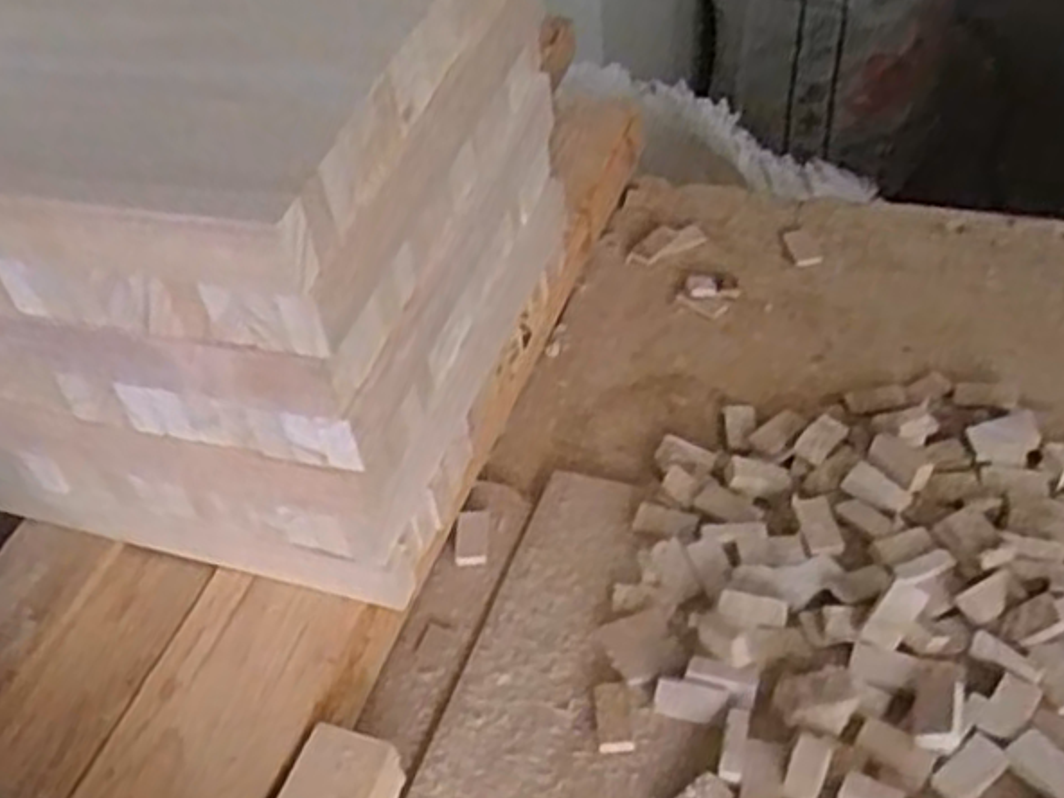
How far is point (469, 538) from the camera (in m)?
0.491
